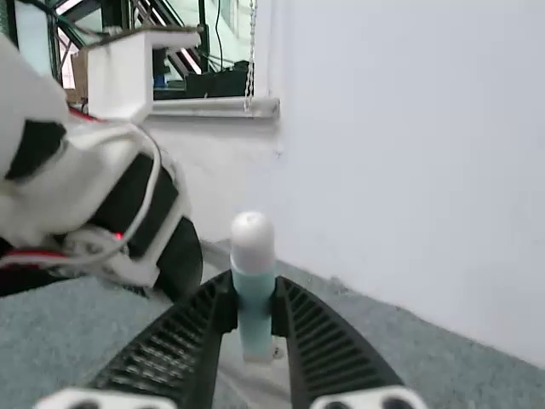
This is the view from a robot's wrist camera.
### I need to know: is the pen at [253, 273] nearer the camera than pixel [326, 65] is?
Yes.

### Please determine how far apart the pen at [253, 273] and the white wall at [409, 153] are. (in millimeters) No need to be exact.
370

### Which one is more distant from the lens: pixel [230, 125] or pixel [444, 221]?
pixel [230, 125]

